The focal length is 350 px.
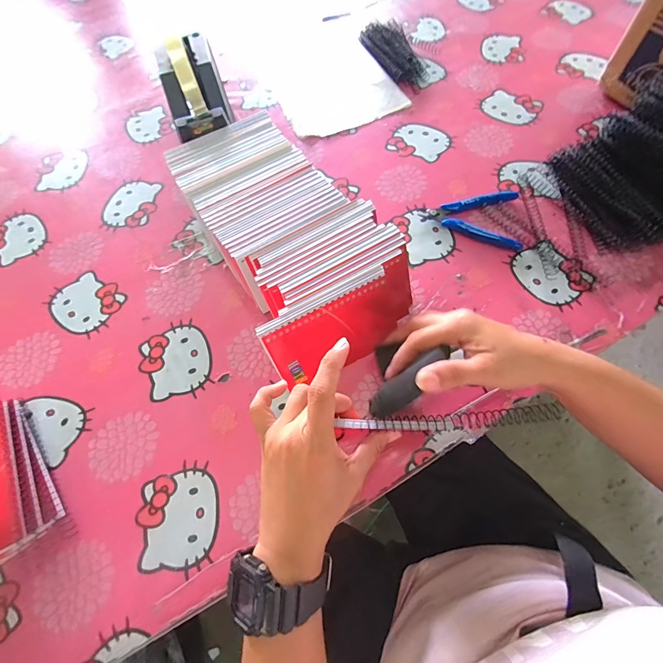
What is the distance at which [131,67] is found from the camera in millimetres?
619

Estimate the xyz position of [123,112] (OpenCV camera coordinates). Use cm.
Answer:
(-33.3, -35.0, 56.2)

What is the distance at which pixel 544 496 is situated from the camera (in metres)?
0.408

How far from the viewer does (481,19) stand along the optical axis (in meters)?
0.621

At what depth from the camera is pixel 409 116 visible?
0.521m

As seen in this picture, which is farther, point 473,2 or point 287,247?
point 473,2

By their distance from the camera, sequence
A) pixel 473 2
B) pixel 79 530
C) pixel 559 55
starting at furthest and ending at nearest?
pixel 473 2
pixel 559 55
pixel 79 530

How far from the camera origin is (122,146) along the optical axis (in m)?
0.530

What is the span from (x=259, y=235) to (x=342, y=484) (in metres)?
0.245

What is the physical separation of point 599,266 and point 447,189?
0.200m

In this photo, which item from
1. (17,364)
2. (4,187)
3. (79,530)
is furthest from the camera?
(4,187)

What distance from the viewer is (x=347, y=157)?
0.491m

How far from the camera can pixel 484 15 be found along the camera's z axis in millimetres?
631

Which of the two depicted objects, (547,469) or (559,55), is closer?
(559,55)

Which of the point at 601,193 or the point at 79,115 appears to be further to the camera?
the point at 79,115

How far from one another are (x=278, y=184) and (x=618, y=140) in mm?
397

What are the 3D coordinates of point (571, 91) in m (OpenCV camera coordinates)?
(0.361, -0.362, 0.528)

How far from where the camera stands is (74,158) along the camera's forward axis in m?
0.523

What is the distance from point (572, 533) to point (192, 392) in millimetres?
435

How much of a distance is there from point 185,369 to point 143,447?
3.34 inches

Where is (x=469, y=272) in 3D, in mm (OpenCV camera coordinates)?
(161, -69, 409)

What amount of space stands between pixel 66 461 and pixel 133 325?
0.490ft

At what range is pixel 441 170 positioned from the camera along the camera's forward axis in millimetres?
474
